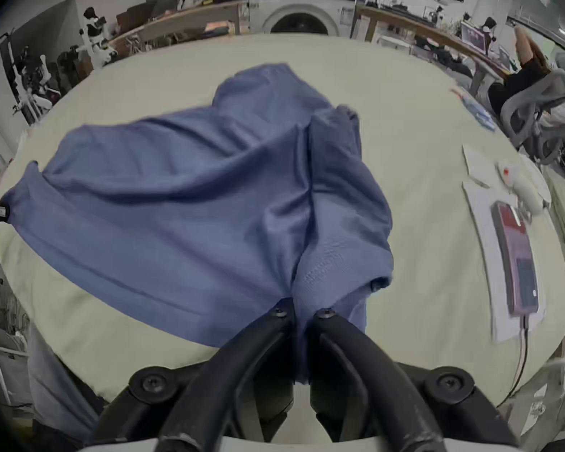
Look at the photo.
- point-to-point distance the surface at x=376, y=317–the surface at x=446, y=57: 517.3 cm
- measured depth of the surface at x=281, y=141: 17.5 cm
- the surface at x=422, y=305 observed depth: 13.5 cm
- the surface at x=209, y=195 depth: 16.4 cm
